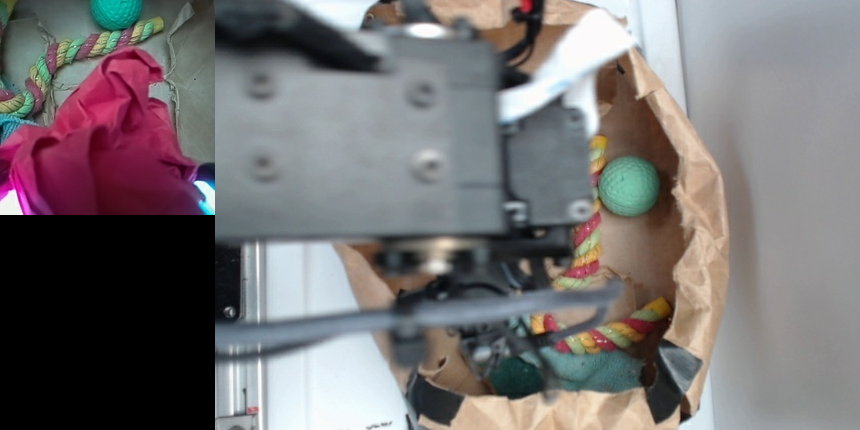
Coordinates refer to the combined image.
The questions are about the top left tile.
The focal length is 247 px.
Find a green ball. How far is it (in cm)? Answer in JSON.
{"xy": [115, 2], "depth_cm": 18.7}
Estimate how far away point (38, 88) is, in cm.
19.6
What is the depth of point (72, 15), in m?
0.220
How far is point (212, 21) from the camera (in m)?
0.219
